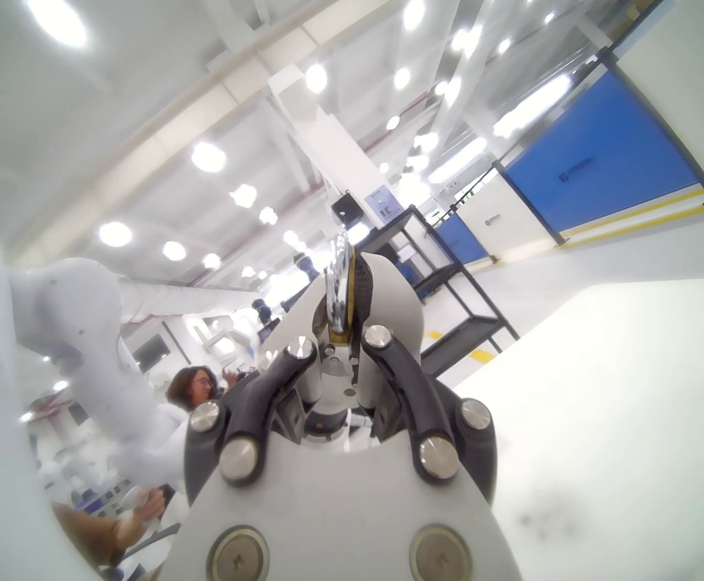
viewer distance to pixel (145, 174)	255 cm
viewer distance to pixel (219, 73)	247 cm
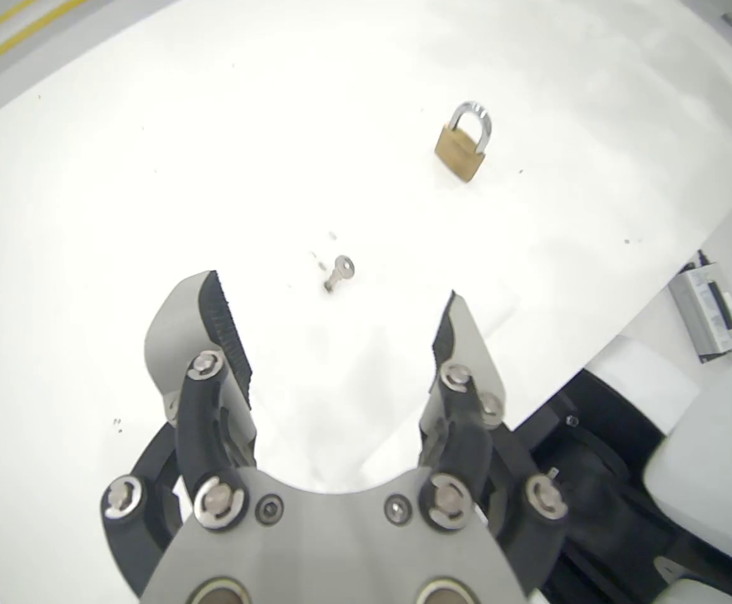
viewer distance to the small silver key at (340, 272)	25 cm
viewer distance to the white table at (152, 150)	27 cm
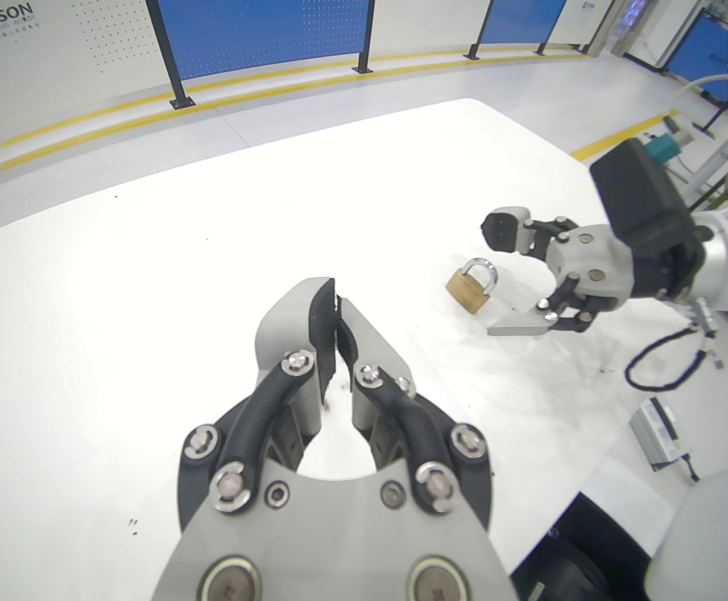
viewer distance to pixel (337, 439)	23 cm
viewer distance to the brass lock at (468, 287)	29 cm
